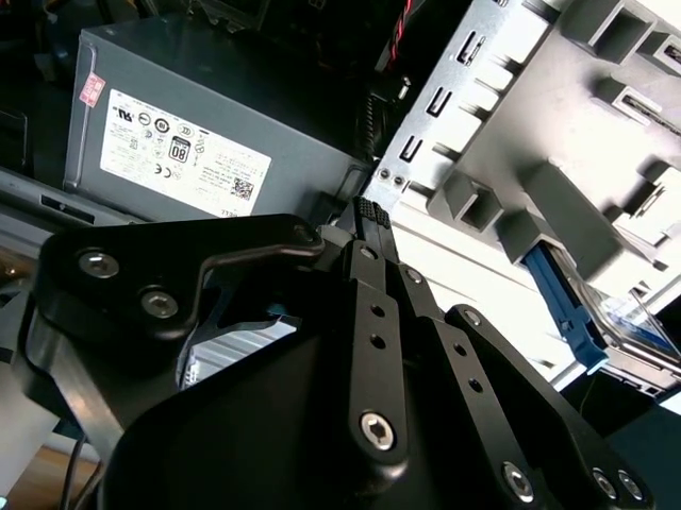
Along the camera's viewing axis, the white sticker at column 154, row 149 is 20 cm out.
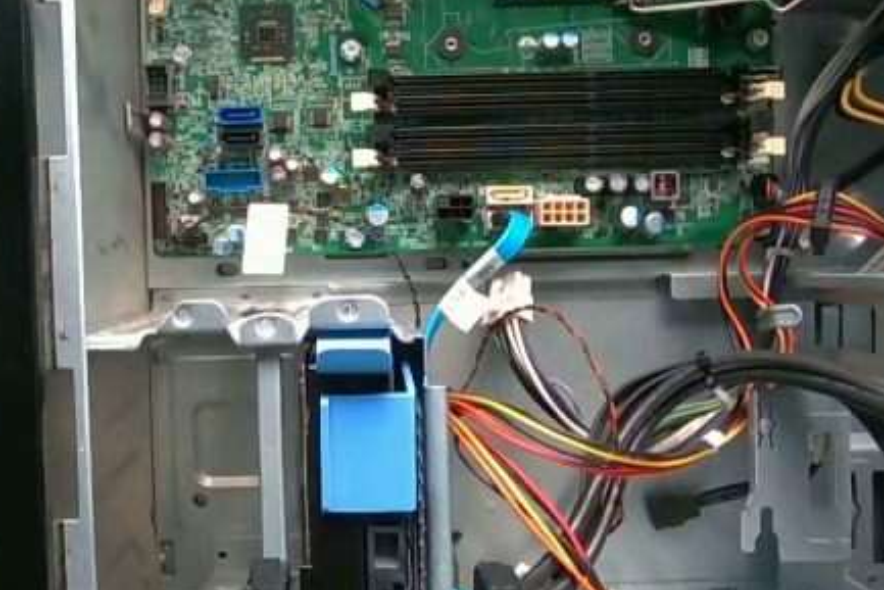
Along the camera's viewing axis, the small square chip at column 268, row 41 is 31 cm out.
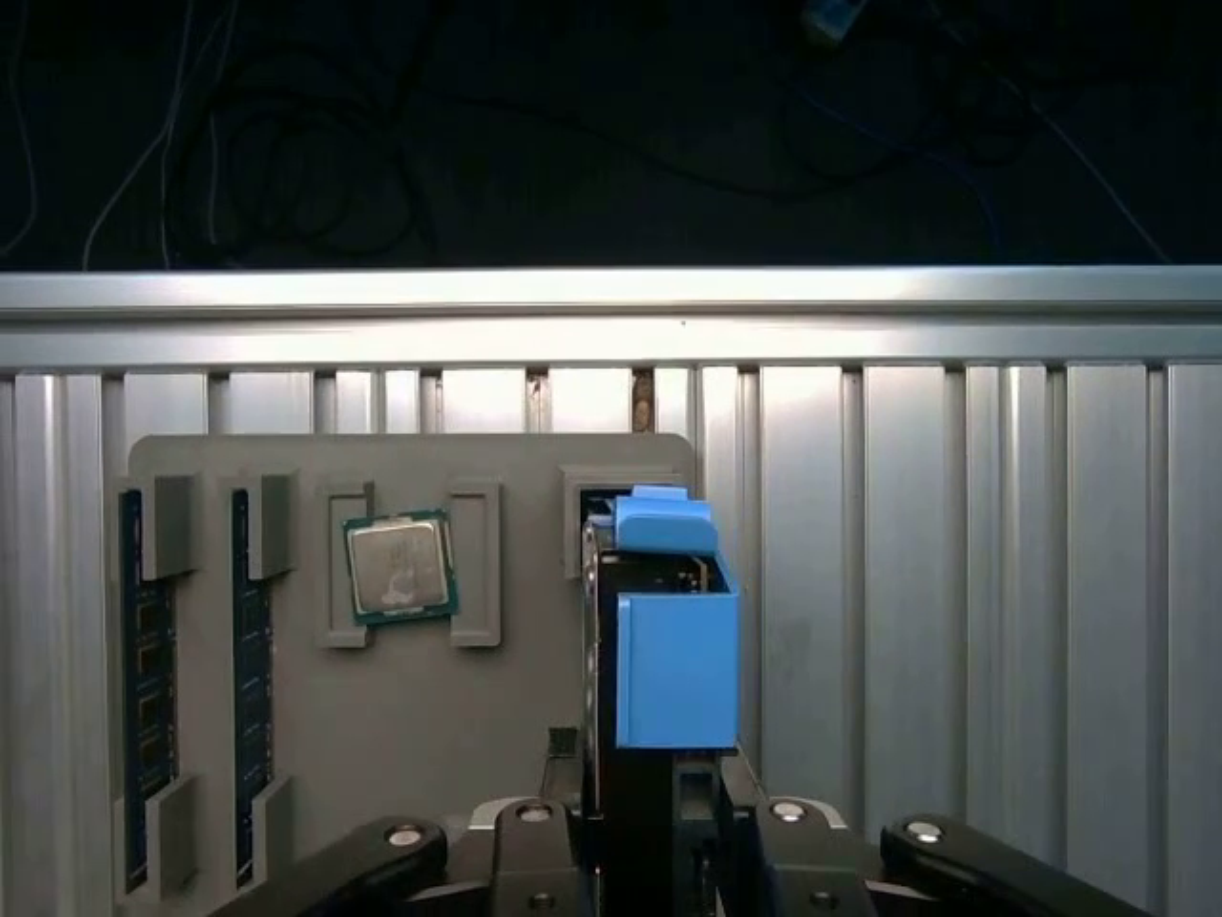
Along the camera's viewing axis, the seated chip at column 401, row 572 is 26 cm out.
